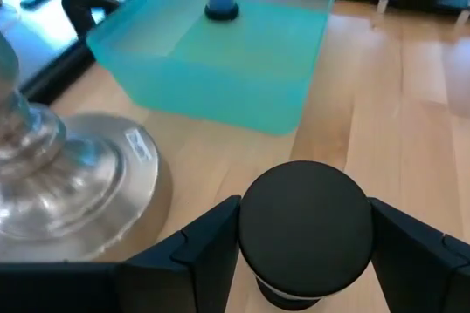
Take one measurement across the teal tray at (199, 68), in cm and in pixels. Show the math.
Real size ≈ 20.7 cm
Edge pixels: (104, 67), (314, 67)
Apparent size = 314 − 104 = 210 px
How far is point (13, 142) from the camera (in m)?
0.14
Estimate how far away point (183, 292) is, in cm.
5.6
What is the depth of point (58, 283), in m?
0.04
